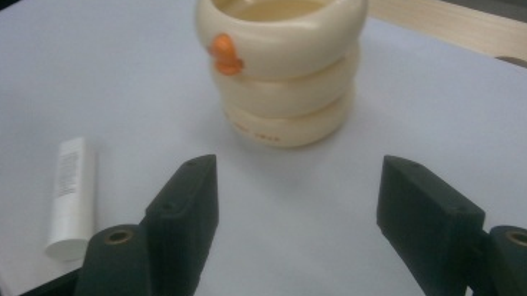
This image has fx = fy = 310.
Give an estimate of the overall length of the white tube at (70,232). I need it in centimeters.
8.8
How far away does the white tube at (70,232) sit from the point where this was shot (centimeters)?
18.5
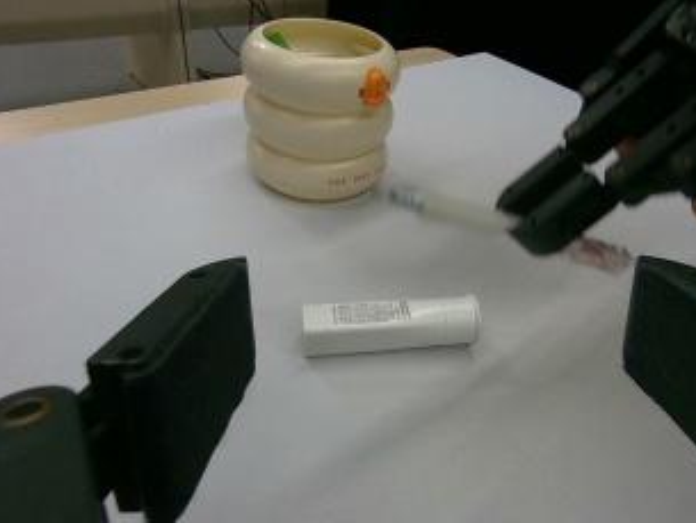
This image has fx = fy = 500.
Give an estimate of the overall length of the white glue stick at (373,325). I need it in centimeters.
8.5
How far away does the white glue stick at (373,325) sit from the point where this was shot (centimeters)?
23.9
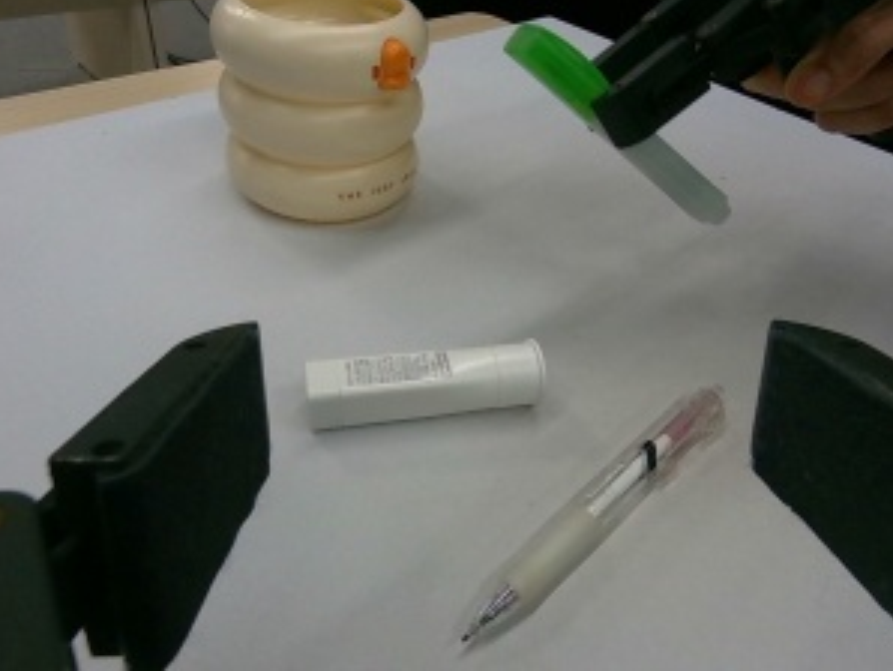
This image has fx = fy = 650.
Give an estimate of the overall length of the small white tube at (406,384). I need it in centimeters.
8.6
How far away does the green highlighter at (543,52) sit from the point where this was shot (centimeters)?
23.0
